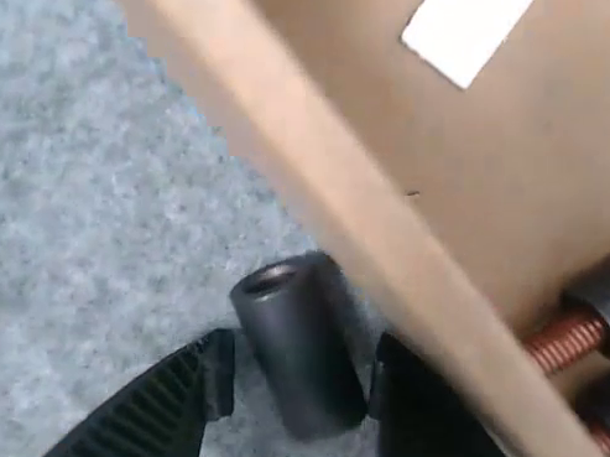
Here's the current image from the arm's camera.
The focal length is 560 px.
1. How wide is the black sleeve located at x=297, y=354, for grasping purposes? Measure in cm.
Around 1.9 cm.
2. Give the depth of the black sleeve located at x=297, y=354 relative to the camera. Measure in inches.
Around 4.4 in.
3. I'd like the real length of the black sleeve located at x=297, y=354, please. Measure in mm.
Around 37 mm.
